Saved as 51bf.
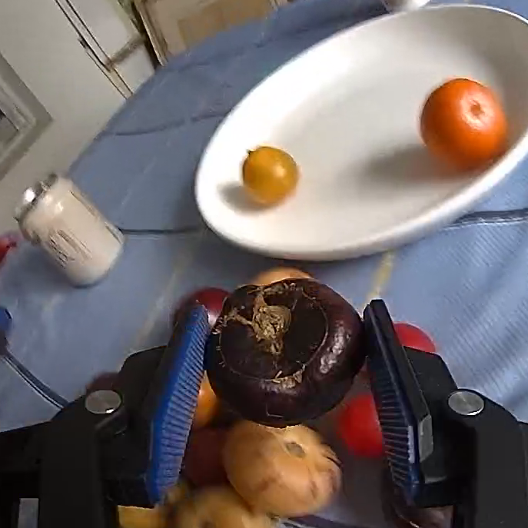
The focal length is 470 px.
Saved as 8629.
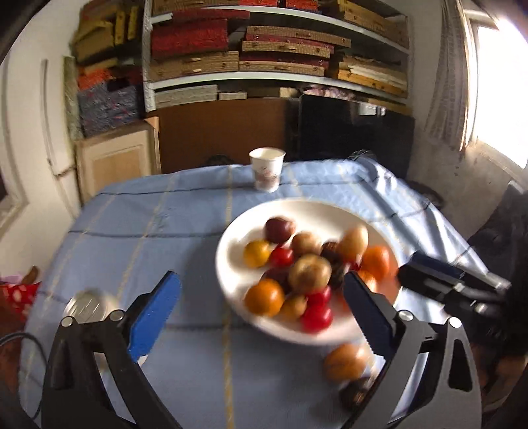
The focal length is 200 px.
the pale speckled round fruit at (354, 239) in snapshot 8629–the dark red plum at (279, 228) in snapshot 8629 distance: 9.7 centimeters
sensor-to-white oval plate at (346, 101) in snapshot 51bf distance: 37.6 centimeters
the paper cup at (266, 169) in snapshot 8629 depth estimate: 41.3 centimeters
